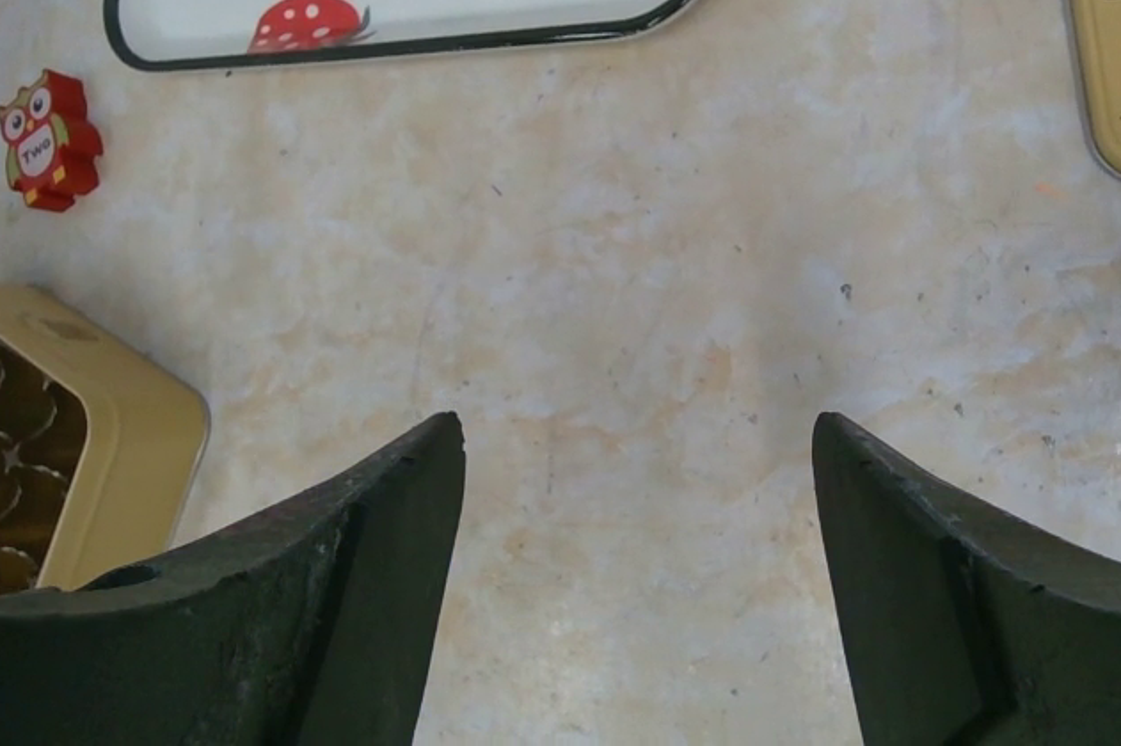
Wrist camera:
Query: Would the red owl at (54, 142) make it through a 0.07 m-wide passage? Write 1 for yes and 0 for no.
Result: 1
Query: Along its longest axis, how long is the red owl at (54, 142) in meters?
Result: Around 0.074 m long.
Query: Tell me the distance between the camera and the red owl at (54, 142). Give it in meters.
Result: The red owl at (54, 142) sits about 0.419 m away.
